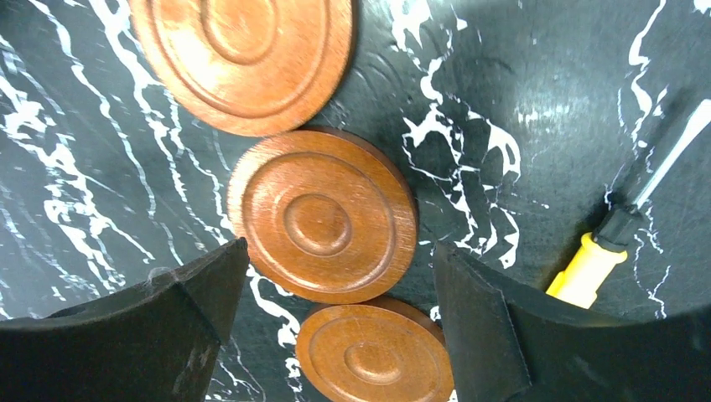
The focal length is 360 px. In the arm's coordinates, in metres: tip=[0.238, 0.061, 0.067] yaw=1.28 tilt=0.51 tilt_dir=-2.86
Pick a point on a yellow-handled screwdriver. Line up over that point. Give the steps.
Yellow-handled screwdriver: at (600, 253)
Where the gripper would land: (365, 201)
Error right in the picture ≈ 0.110 m
Error up in the picture ≈ -0.009 m
Picture right, in the arm's axes = (cos(yaw), sin(yaw)) = (cos(1.28), sin(1.28)) = (0.287, 0.958)
Picture up, in the arm's axes = (-sin(yaw), cos(yaw)) = (-0.958, 0.287)
Move = error right × picture right + error up × picture up = 0.110 × (0.287, 0.958) + (-0.009) × (-0.958, 0.287) = (0.040, 0.103) m
New position = tip + move = (0.238, 0.061) + (0.040, 0.103) = (0.278, 0.164) m
Distance to move = √(0.040² + 0.103²) = 0.110 m
Lined up before the move (within 0.02 m)? 0.110 ≥ 0.02, so no
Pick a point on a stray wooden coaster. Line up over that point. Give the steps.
Stray wooden coaster: at (322, 203)
Where the gripper would land: (365, 201)
Error right in the picture ≈ -0.025 m
Error up in the picture ≈ -0.006 m
Picture right, in the arm's axes = (cos(yaw), sin(yaw)) = (cos(1.28), sin(1.28)) = (0.287, 0.958)
Picture up, in the arm's axes = (-sin(yaw), cos(yaw)) = (-0.958, 0.287)
Move = error right × picture right + error up × picture up = -0.025 × (0.287, 0.958) + (-0.006) × (-0.958, 0.287) = (-0.001, -0.026) m
New position = tip + move = (0.238, 0.061) + (-0.001, -0.026) = (0.237, 0.035) m
Distance to move = √((-0.001)² + (-0.026)²) = 0.026 m
Lined up before the move (within 0.02 m)? 0.026 ≥ 0.02, so no
